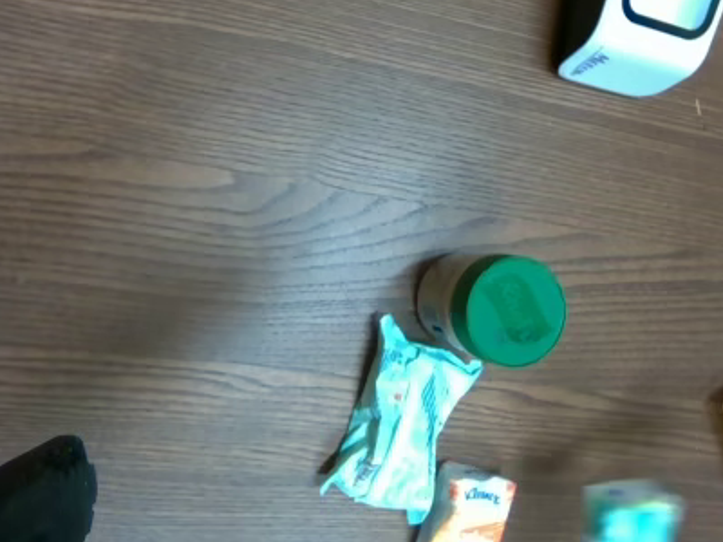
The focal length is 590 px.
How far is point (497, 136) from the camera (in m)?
0.426
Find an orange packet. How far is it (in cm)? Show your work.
Position in the image: (460, 535)
Edge pixels: (429, 514), (501, 538)
Size in the image = √((501 - 429)² + (538 - 514)²) = 76 px
Actual size ≈ 5.3 cm
Depth = focal length · actual size / size in the image = 590 · 5.3 / 76 = 41.1 cm
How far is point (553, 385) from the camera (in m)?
0.446
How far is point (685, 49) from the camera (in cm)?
39.3
